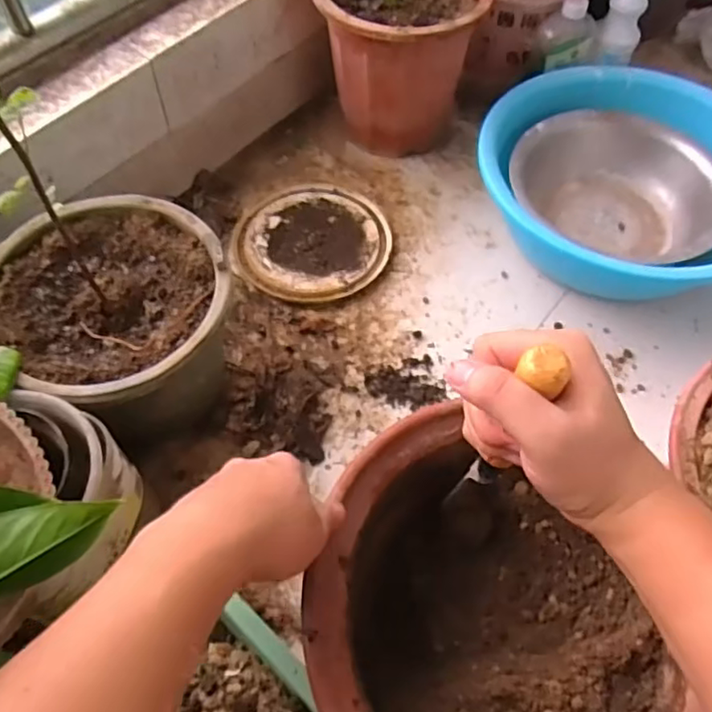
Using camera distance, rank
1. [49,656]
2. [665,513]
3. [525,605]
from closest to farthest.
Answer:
1. [49,656]
2. [665,513]
3. [525,605]

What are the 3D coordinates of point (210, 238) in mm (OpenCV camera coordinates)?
(-139, -113, 595)

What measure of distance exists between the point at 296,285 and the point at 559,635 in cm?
47.3

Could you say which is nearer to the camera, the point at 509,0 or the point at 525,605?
the point at 525,605

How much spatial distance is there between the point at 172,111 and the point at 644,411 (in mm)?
659

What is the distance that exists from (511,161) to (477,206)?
0.10 m

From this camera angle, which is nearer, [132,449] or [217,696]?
[217,696]

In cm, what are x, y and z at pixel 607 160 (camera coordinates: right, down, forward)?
(34.4, -26.7, 85.0)

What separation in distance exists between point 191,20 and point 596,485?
71.0 cm

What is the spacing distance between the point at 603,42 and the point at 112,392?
0.78 meters

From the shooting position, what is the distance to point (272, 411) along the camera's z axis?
676 millimetres

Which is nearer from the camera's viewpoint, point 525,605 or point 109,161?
point 525,605

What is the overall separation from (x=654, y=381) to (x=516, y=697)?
0.40 metres

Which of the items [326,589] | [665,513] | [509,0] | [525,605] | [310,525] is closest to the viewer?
[665,513]

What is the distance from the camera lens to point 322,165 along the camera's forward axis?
894 millimetres

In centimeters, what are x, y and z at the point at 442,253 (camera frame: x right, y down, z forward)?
(11.2, -13.3, 80.8)

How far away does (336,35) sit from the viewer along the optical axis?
781 mm

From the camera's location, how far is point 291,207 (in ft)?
2.73

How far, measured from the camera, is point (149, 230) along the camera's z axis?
616mm

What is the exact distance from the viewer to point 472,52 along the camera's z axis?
0.89m

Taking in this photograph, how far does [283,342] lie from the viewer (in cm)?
73.2

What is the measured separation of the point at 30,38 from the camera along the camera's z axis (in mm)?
561

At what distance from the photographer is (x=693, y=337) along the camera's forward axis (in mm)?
736
